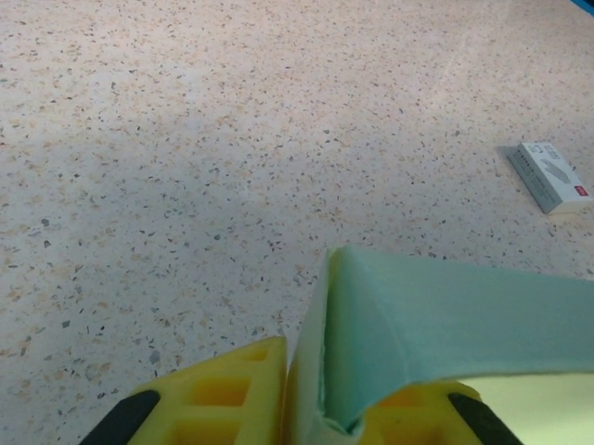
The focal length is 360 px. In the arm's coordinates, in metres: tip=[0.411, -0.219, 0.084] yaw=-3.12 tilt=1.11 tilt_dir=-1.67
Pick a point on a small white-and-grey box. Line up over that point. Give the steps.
Small white-and-grey box: at (552, 175)
Spot straight below the gripper: (262, 400)
Error right in the image ~ 0.190 m
Error up in the image ~ 0.149 m
Image right, in the arm's axes = (cos(yaw), sin(yaw)) = (cos(-3.12), sin(-3.12)) = (-1.000, -0.022)
Image up, in the arm's axes = (-sin(yaw), cos(yaw)) = (0.022, -1.000)
Move = error right * image right + error up * image up = 0.190 * (-1.000, -0.022) + 0.149 * (0.022, -1.000) = (-0.187, -0.153) m
Target = tip + move = (0.411, -0.219) + (-0.187, -0.153) = (0.224, -0.372) m
Length of the move = sqrt((-0.187)**2 + (-0.153)**2) = 0.242 m
Lined up to begin with (within 0.02 m)? 0.242 >= 0.02, so no
